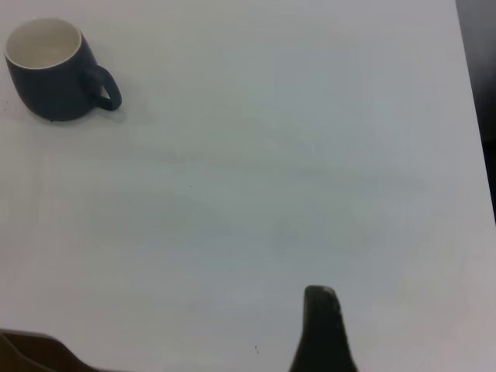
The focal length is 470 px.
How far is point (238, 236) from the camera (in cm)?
50.2
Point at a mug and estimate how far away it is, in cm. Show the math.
Position in the image: (59, 79)
Endpoints: (21, 99), (91, 51)
Size in pixels = √((91 - 21)² + (99 - 51)²) = 85 px
Physical size ≈ 9.7 cm
Distance = focal length · physical size / size in pixels = 470 · 9.7 / 85 = 53.6 cm
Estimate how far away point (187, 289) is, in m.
0.472
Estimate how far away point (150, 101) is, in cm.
58.5
